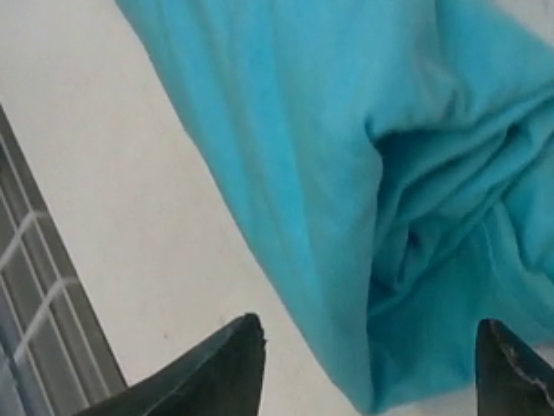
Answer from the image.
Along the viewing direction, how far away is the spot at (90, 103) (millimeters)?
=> 377 mm.
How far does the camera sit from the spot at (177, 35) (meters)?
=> 0.225 m.
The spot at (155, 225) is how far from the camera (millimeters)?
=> 331 mm.
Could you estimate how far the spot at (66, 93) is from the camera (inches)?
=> 15.5 in.
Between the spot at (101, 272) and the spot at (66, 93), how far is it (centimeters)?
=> 10.0 cm.
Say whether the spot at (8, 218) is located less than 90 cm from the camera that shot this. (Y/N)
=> Y.
